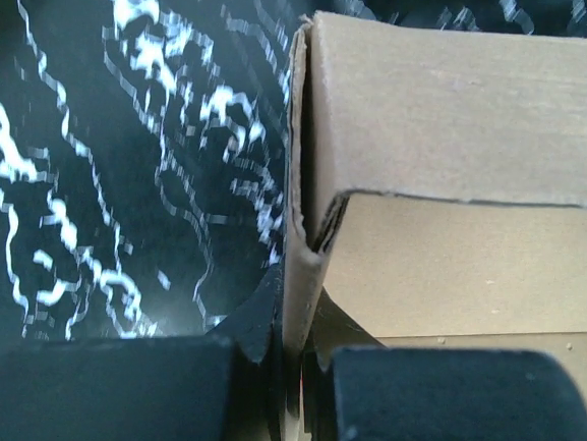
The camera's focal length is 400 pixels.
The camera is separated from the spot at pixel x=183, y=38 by 26 cm.
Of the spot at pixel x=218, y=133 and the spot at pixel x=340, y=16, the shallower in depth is the spot at pixel x=340, y=16.
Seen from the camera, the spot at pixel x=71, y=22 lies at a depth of 25 cm.
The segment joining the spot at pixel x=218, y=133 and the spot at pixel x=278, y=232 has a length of 7 cm.
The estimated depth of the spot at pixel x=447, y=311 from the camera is 21 cm.
